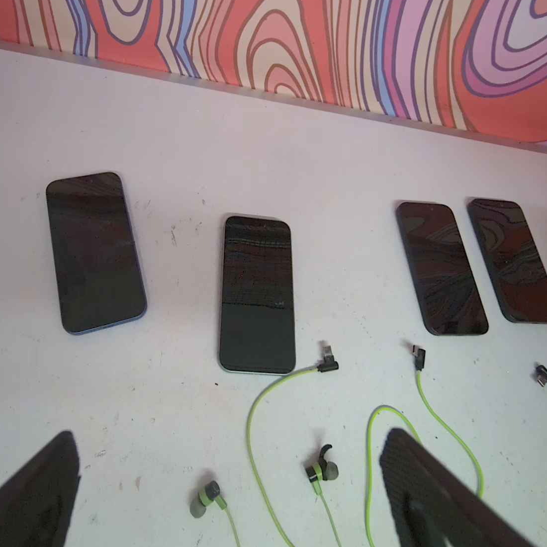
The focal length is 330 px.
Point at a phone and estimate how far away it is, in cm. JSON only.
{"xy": [102, 297], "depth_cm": 29.5}
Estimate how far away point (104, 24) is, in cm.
40.9
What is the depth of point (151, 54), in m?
0.438
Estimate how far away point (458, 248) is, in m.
0.383
